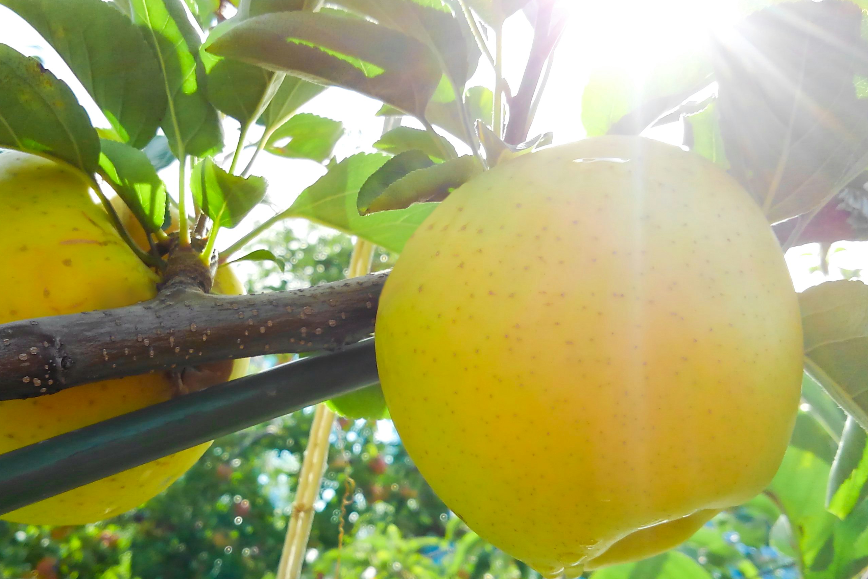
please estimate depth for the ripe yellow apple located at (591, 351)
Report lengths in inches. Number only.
7.0
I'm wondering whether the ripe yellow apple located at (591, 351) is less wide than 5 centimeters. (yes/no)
No.
